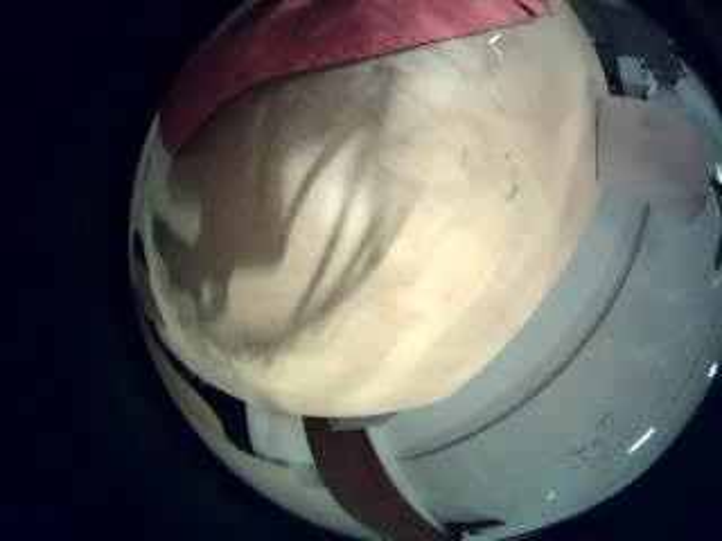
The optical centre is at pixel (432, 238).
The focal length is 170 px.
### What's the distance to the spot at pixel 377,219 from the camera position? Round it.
8cm

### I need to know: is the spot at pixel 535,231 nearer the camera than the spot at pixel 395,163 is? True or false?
False

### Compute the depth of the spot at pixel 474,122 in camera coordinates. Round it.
8cm

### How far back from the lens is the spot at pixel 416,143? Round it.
7cm

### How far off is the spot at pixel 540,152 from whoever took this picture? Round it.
11cm

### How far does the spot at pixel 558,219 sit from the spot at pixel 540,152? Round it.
10cm

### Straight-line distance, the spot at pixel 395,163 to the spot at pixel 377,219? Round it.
3cm

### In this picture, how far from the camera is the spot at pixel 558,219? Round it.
17cm

